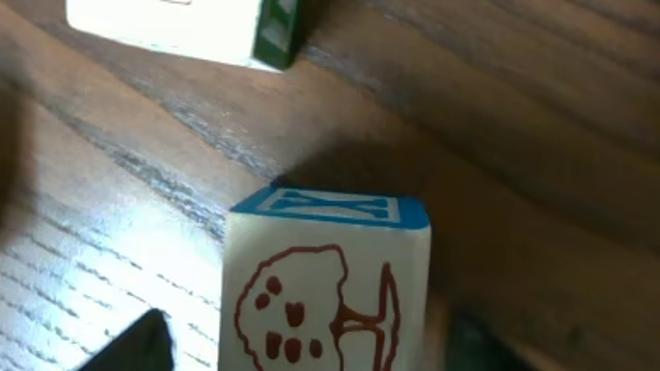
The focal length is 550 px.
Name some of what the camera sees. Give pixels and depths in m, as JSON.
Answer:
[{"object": "cream block", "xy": [320, 302], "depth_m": 0.082}, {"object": "dark wood-grain table", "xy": [643, 53], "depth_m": 0.102}]

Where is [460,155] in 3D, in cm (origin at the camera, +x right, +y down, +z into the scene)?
(2.5, -0.6, 10.7)

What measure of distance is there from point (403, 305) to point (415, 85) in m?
0.045

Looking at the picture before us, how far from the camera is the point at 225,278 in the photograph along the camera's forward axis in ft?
0.273

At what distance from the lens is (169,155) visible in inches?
4.42

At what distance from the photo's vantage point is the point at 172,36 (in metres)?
0.079

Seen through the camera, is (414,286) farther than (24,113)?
No

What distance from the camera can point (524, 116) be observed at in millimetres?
105

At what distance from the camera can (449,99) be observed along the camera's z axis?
106 mm

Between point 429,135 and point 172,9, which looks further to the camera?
point 429,135

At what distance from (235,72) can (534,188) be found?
0.204 feet

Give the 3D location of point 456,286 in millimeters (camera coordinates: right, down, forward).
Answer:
(25, 20, 111)

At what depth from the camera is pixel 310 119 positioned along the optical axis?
0.109 meters

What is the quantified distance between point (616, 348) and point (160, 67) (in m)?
0.104

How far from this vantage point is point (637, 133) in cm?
10.4

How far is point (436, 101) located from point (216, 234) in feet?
0.168

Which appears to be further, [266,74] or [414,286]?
[266,74]

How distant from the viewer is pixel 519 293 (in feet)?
0.360
